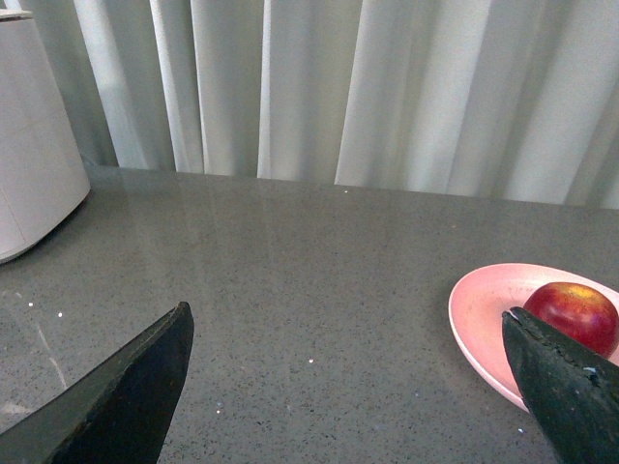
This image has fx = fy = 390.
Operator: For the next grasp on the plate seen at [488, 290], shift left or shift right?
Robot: right
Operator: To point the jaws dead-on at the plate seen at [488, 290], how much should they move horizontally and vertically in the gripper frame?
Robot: 20.8 centimetres to the right and 21.7 centimetres down
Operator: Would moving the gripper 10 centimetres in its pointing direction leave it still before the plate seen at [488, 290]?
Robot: Yes
